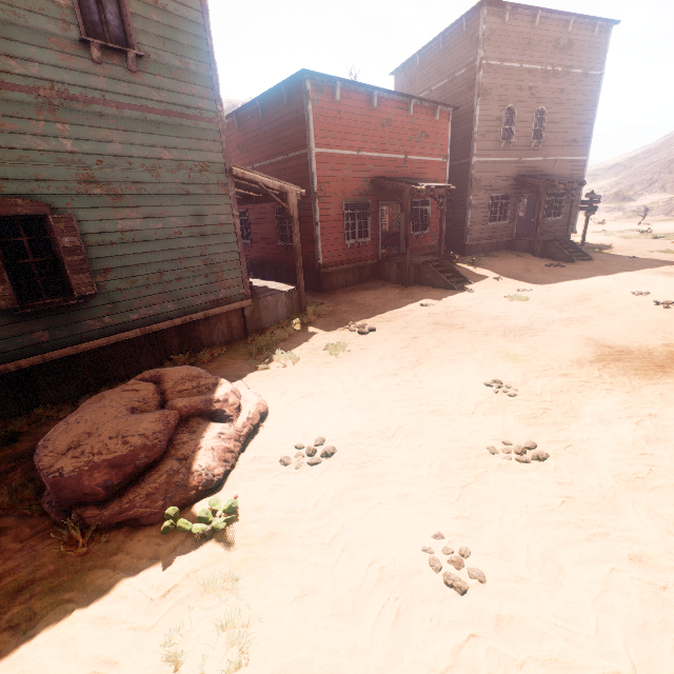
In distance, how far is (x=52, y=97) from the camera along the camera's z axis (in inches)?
210

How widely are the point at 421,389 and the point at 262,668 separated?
4571 millimetres

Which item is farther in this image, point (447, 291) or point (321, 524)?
point (447, 291)

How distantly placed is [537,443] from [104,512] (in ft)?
17.0

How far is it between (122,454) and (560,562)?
4.19 metres

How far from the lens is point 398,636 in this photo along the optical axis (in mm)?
2305

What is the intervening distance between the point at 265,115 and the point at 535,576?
49.2 ft

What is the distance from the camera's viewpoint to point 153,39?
620cm

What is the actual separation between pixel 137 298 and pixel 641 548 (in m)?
8.15

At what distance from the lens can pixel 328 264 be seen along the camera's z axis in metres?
12.9

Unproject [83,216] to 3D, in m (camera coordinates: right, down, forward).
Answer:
(-4.44, -2.11, 5.91)

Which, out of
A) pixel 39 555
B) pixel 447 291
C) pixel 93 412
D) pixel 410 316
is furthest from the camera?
pixel 447 291

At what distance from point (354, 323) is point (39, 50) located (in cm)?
769

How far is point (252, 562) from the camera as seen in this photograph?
2.95 m

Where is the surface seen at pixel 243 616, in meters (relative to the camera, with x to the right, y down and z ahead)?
(-0.69, 2.06, 2.48)

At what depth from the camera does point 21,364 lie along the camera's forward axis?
5.57m

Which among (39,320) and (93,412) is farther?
(39,320)

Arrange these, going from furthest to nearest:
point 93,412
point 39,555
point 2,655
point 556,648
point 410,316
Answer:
point 410,316, point 93,412, point 39,555, point 2,655, point 556,648

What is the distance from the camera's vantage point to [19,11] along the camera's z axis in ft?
16.1

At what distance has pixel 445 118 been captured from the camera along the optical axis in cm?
1523

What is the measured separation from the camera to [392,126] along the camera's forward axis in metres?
13.4

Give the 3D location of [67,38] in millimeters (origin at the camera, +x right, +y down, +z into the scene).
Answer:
(-4267, -4734, 5344)

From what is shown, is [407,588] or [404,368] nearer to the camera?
[407,588]
